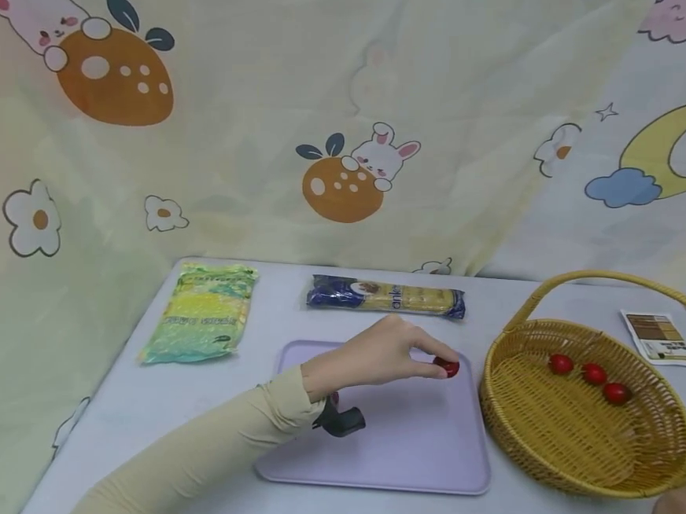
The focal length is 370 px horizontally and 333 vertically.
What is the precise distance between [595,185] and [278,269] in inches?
22.39

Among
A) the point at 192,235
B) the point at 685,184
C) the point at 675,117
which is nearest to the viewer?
the point at 675,117

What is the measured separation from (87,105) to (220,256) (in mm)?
354

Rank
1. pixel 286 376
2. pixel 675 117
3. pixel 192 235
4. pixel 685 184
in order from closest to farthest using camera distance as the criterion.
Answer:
pixel 286 376 < pixel 675 117 < pixel 685 184 < pixel 192 235

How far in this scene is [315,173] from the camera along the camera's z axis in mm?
571

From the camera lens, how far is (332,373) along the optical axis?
0.38 metres

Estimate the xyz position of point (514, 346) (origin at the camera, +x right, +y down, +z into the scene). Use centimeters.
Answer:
(27.9, 16.2, 58.8)

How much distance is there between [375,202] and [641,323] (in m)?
0.54

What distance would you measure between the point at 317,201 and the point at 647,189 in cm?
51.5

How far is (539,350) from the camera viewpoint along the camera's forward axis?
597mm

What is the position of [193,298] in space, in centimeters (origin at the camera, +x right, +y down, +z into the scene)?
(-25.7, 7.9, 64.4)

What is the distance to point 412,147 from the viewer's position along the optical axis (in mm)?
497

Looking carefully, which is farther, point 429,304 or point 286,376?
point 429,304

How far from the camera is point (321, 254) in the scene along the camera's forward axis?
2.362 feet

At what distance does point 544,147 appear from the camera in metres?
0.52

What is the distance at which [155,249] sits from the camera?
0.68 metres

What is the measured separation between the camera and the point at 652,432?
487 millimetres

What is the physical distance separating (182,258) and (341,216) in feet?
1.15

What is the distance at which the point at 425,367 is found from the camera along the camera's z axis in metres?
0.42

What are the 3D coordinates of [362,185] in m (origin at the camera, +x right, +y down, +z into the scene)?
(0.030, -0.121, 0.558)

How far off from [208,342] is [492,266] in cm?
54.5

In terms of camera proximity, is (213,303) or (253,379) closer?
(253,379)

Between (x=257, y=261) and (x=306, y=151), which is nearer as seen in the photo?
(x=306, y=151)
